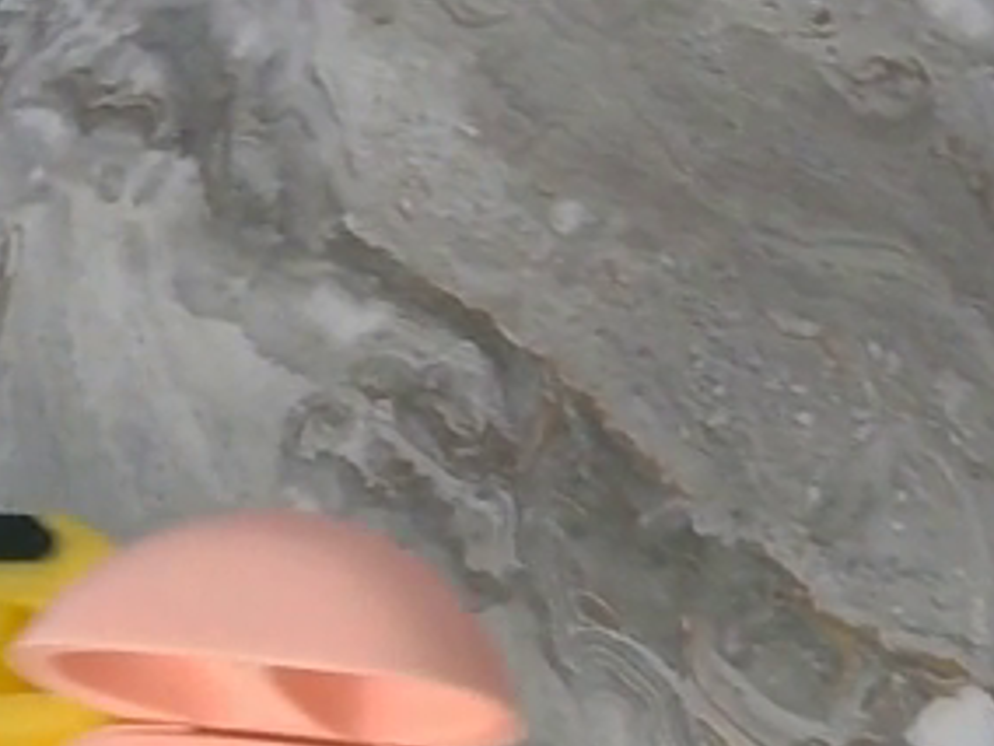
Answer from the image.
[request] Asked which side of the white fleck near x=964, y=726 the case lid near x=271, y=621 is on, which answer would be the truth, right or left?
[reply] left
[request] If this photo were flipped horizontally, which side would the white fleck be on, left or right?
[reply] left
[request] Would taping a card over the left half of the image leave the case lid mostly uncovered?
[reply] no
[request] Suppose we store range-from-camera for the white fleck and the case lid. Which gets the minimum of the two ranges, the white fleck or the case lid?
[reply] the case lid
[request] Advising a photographer using on-camera flash on two matching objects: which risks being overexposed, the case lid or the white fleck?
[reply] the case lid
